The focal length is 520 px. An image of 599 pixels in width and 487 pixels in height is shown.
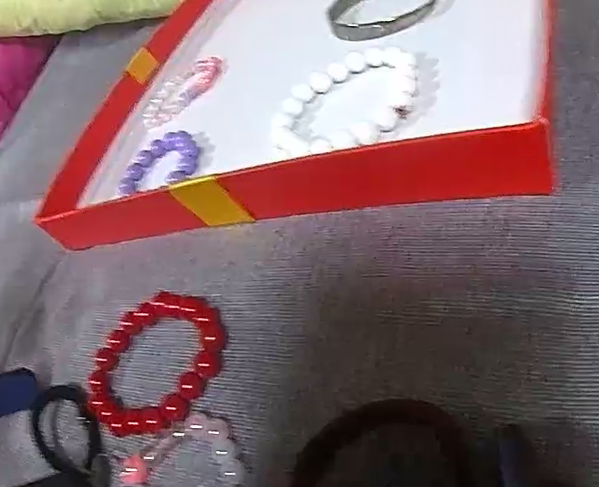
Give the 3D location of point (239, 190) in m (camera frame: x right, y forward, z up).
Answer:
(-0.023, 0.192, 0.020)

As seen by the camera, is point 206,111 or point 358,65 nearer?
point 358,65

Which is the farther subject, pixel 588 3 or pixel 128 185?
pixel 128 185

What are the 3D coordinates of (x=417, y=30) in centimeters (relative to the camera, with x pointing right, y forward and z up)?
(5.3, 23.8, 10.7)

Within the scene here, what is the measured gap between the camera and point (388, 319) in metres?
0.150

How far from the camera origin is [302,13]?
1.020 ft

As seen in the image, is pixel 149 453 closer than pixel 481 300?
No

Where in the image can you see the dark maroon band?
[386,428]

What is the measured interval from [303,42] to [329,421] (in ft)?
0.716

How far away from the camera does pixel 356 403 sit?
13.8 cm

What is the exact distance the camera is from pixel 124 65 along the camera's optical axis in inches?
17.18

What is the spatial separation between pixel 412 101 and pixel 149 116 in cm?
19.4

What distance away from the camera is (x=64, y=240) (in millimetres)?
272

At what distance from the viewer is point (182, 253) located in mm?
219

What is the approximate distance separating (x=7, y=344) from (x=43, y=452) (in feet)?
0.326

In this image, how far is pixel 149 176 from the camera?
0.273 m

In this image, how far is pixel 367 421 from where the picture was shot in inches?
5.21

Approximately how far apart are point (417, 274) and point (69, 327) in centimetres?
17.3
